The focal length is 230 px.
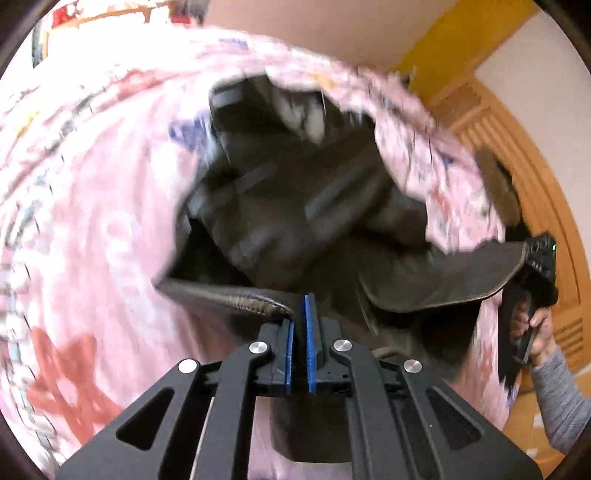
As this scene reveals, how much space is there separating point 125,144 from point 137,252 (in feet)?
0.628

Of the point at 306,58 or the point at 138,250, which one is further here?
the point at 306,58

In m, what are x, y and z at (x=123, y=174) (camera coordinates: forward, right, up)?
(0.247, -0.252, 0.100)

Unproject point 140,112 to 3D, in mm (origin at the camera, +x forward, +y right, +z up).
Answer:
(293, -292, 244)

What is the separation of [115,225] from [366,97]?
97.6 cm

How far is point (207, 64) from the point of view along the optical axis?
0.429m

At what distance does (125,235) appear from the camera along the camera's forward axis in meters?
0.225

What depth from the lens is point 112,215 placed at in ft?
0.732

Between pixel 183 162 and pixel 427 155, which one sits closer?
pixel 183 162

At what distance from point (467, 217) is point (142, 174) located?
0.923 m

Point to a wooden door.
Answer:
(536,155)

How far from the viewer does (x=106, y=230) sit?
216 millimetres

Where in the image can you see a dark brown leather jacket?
(296,207)

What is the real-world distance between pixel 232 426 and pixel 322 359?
4.0 centimetres

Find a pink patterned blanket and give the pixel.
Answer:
(92, 229)

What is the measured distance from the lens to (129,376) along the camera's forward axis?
16.5 cm

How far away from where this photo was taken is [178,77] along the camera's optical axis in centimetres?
36.9

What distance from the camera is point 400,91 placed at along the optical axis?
0.870 metres

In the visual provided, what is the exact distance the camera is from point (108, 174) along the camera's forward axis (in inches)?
9.21

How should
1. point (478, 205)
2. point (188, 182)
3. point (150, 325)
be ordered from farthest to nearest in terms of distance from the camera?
1. point (478, 205)
2. point (188, 182)
3. point (150, 325)
